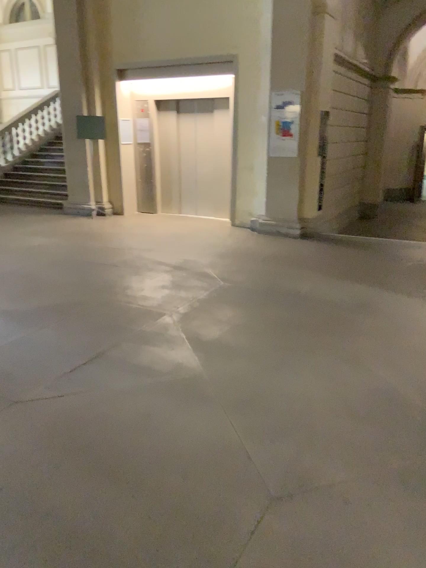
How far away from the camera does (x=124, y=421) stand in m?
2.57

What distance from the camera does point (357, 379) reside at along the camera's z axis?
3.03 metres

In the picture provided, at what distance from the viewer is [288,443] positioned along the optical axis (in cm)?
240

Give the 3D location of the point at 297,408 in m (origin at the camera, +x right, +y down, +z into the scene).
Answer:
(0.49, 0.75, 2.71)

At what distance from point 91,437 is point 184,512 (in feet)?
2.33

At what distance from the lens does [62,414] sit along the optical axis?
262 cm

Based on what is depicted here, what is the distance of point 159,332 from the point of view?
373 cm

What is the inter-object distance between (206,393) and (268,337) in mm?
937

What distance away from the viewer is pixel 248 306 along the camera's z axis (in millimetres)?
4270

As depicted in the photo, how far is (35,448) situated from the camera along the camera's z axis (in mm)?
2336

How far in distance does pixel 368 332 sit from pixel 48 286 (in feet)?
10.1

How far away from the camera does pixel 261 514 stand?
1.95m

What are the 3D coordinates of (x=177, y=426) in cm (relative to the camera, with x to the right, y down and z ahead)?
(-19, 79, 254)

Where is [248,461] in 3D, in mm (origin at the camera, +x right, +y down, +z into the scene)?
(174, 879, 2264)

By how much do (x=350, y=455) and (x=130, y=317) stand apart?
2.26 metres

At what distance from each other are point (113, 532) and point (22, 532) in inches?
14.0

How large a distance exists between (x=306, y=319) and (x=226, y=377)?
1.19 m

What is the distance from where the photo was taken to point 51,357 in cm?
331
